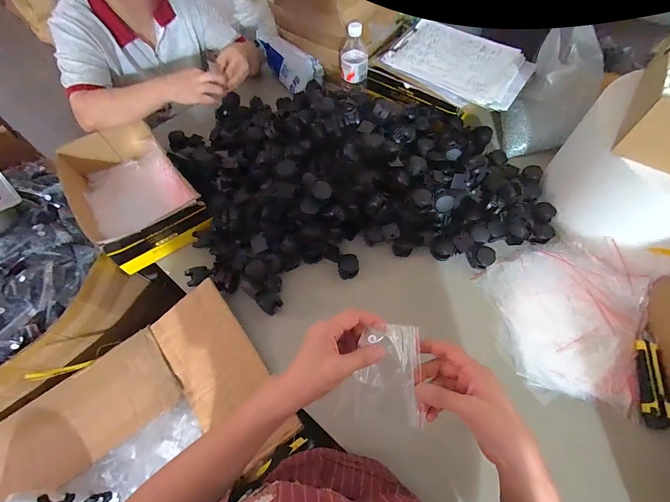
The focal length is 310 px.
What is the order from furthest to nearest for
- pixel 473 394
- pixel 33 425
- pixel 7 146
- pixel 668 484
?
pixel 7 146
pixel 33 425
pixel 668 484
pixel 473 394

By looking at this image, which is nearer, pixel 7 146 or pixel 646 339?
pixel 646 339

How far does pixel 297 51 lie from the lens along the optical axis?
0.937 metres

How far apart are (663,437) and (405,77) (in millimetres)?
880

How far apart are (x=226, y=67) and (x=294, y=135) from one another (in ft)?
1.118

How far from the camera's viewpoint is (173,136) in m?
0.835

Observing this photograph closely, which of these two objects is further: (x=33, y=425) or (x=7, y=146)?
(x=7, y=146)

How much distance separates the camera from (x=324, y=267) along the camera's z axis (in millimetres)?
643

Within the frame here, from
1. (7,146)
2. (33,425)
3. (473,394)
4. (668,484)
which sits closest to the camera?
(473,394)

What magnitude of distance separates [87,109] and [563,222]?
1116 millimetres

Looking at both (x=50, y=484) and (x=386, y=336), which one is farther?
(x=50, y=484)

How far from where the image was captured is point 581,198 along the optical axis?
1.960 ft

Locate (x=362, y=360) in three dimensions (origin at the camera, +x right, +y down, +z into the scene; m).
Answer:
(0.032, 0.127, 0.357)

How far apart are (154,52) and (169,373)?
916 mm

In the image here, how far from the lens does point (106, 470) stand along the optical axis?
52.6 cm

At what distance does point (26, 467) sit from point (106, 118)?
2.414ft

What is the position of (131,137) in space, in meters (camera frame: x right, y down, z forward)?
(-0.529, -0.295, 0.798)

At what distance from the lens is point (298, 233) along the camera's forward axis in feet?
2.052

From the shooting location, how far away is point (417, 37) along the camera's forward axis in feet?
2.759

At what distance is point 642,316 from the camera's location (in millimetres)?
554

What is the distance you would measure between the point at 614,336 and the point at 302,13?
1.079 metres

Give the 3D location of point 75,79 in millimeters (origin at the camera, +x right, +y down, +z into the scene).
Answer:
(-629, -418, 744)

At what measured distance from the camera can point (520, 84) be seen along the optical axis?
76.3 centimetres
